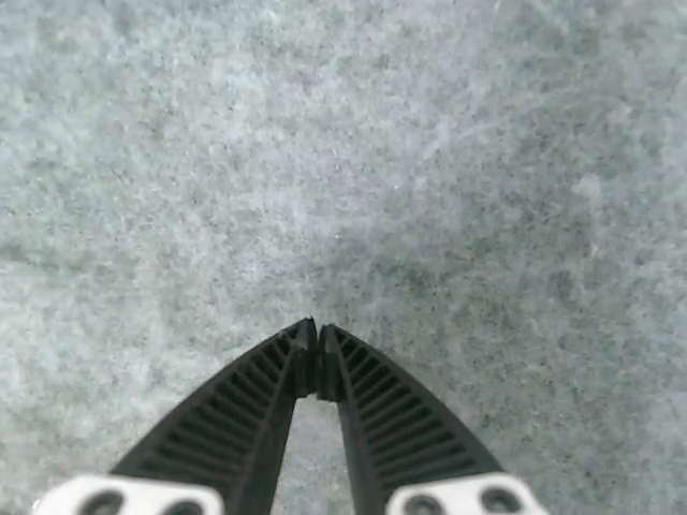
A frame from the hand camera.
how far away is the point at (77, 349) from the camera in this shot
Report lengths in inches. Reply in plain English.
The picture puts the point at (77, 349) at a depth of 5.6 in.
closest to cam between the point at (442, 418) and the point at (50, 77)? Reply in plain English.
Between the point at (442, 418) and the point at (50, 77), the lens is nearest to the point at (442, 418).
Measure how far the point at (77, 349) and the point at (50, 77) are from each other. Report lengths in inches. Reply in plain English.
The point at (77, 349) and the point at (50, 77) are 3.3 in apart.
